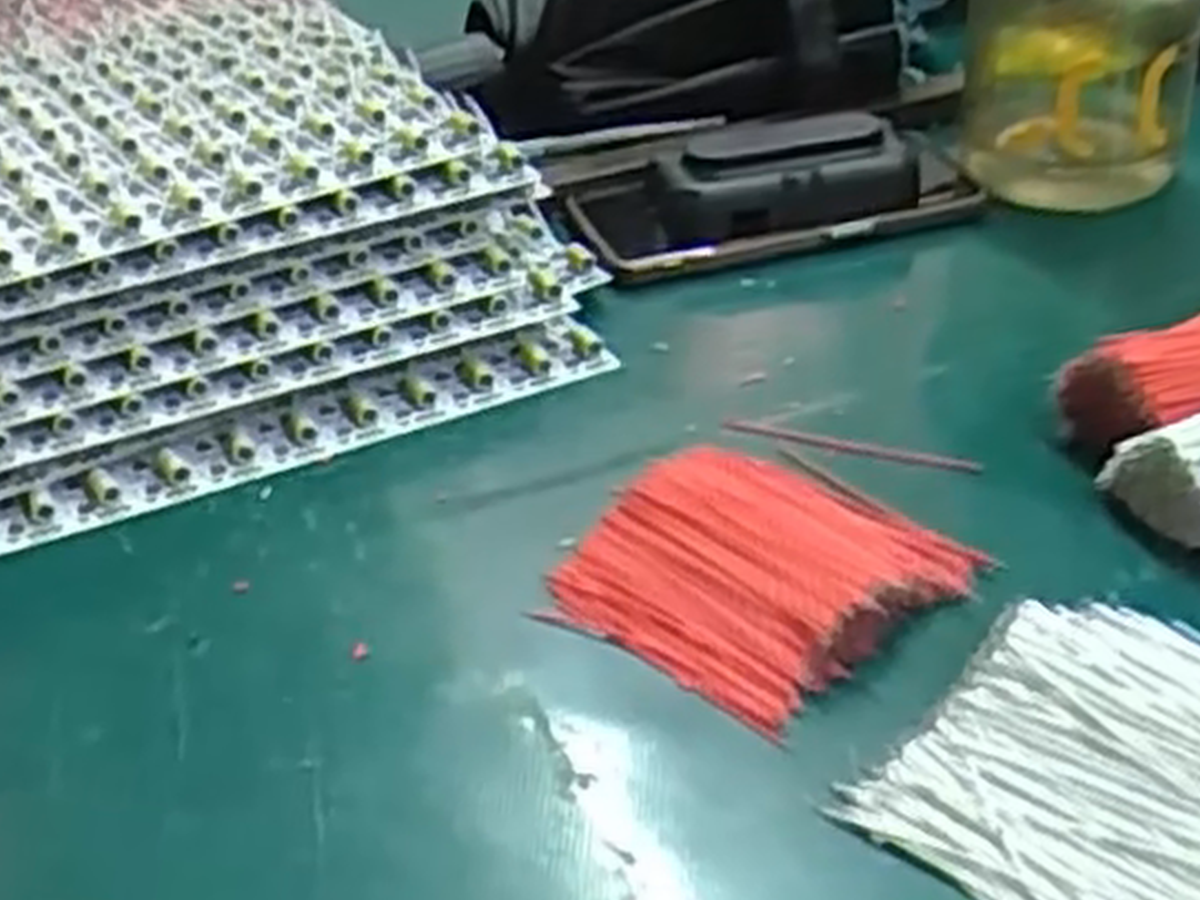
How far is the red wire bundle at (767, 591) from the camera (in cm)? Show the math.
Endpoints: (548, 585), (990, 562)
Actual size ~ 12.7 cm
Size in pixels = sqrt((990 - 548)**2 + (585 - 562)**2) = 443 px
Focal length ~ 1530 px
Depth = focal length * actual size / size in pixels = 1530 * 12.7 / 443 = 43.9 cm
